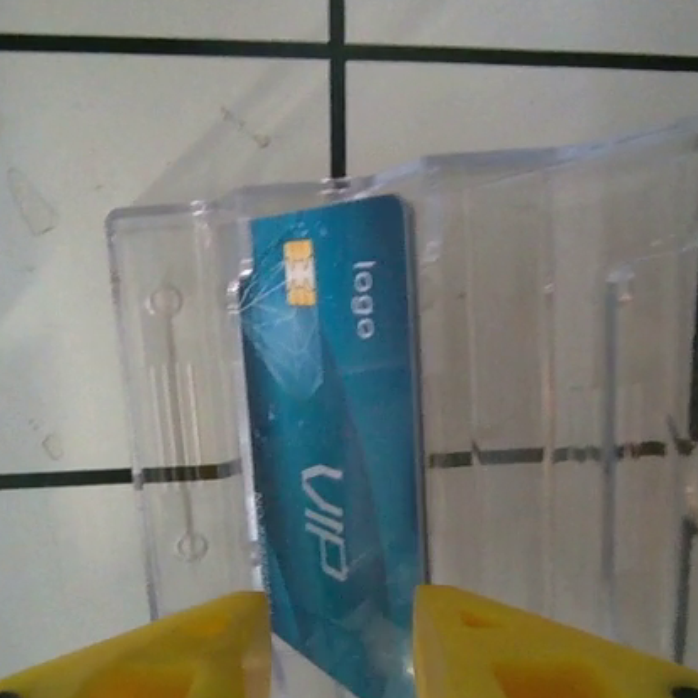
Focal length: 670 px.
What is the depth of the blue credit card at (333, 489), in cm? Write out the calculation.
Real span ≈ 8.3 cm
Endpoints: (325, 208), (340, 683)
Span in the image = √((340 − 325)² + (683 − 208)²) = 475 px
Distance from the camera = focal length × real span ÷ span in the image = 670 × 8.3 ÷ 475 = 11.7 cm
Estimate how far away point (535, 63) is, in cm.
16.0
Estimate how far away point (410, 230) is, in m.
0.092
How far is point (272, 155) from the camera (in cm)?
15.6
